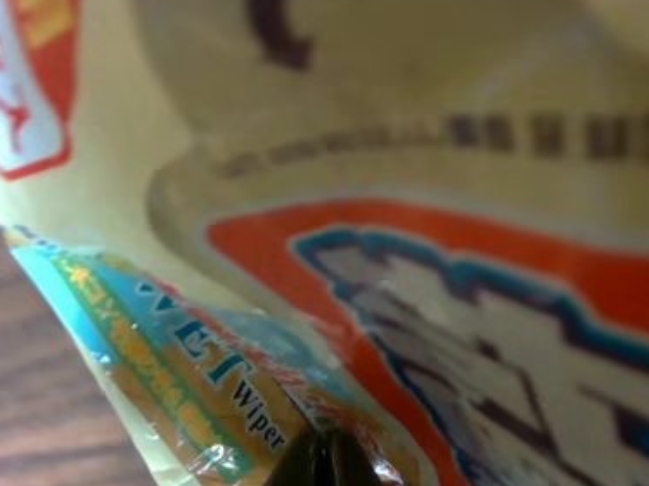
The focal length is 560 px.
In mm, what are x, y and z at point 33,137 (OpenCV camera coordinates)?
(-47, -17, 90)

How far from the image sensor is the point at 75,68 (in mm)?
87

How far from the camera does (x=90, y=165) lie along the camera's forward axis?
0.09 meters

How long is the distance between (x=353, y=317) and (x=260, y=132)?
0.03m

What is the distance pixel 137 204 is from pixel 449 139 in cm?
5.1

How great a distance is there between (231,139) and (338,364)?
1.66 inches

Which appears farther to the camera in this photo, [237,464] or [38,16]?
[237,464]

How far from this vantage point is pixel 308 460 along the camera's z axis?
0.263 feet

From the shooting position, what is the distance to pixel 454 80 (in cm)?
8.1

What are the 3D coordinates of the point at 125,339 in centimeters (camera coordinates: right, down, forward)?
(-3.5, 1.7, 9.9)

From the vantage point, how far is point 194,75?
3.37 inches

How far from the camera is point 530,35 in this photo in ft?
0.26

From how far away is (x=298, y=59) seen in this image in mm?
83

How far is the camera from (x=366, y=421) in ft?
0.33

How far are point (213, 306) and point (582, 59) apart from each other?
6.9cm

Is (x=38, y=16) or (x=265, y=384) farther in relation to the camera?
(x=265, y=384)

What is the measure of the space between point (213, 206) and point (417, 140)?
3.4 cm

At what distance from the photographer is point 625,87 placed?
7.7cm

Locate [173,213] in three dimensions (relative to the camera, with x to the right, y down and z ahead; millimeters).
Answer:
(-25, -5, 92)

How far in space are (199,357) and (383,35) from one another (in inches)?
2.49
